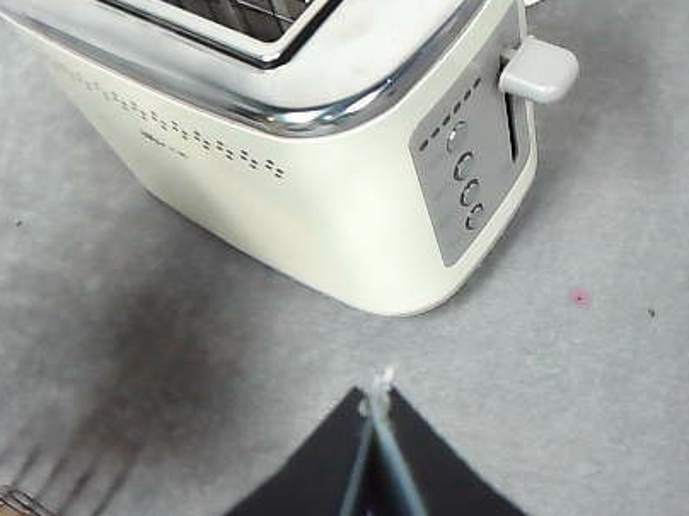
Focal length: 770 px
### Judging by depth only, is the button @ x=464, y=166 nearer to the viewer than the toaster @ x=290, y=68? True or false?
false

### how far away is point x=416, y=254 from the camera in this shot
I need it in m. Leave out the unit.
0.363

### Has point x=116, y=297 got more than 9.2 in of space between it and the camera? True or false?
true

